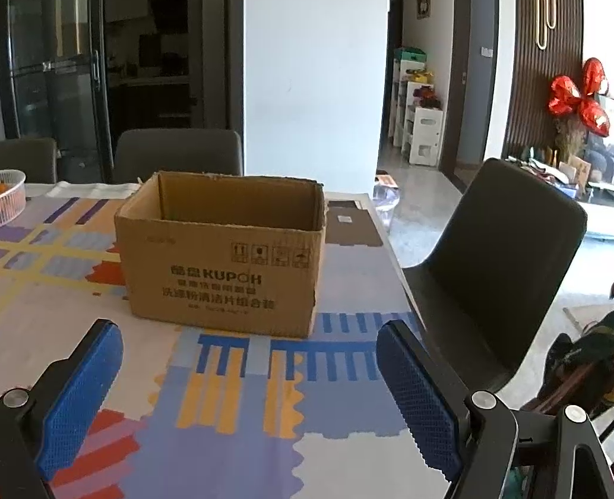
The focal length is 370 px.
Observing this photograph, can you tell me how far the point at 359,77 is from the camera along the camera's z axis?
1406 millimetres

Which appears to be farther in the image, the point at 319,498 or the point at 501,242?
the point at 501,242

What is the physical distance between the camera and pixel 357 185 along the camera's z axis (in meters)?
1.659

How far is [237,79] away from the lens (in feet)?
4.563

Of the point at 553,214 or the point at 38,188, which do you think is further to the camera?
the point at 38,188

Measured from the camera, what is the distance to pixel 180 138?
91.9 cm

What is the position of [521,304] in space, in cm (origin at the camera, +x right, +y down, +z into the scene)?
(44.7, 11.9, 65.8)

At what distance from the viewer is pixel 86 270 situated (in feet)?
1.672

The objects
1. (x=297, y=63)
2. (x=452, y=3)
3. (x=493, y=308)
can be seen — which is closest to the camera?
(x=493, y=308)

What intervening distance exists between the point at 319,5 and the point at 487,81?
247.4 cm

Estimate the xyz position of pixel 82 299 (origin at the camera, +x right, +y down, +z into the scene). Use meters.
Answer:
(-0.319, 0.078, 0.452)

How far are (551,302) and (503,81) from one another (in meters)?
2.244

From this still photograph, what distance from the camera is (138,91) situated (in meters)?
3.131

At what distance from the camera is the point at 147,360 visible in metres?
0.380

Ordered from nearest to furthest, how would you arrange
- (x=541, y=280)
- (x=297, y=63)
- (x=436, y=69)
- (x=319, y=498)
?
(x=319, y=498)
(x=541, y=280)
(x=297, y=63)
(x=436, y=69)

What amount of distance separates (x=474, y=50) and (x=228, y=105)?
2816 millimetres

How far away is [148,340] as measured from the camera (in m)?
0.409

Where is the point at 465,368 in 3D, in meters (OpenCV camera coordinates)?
(0.344, 0.255, 0.705)

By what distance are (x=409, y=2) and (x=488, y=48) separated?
179.0 centimetres

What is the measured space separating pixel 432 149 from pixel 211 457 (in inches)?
148.15

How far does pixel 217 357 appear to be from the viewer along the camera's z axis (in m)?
0.403

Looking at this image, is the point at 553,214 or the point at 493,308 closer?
the point at 553,214

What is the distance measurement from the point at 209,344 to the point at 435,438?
37.4cm
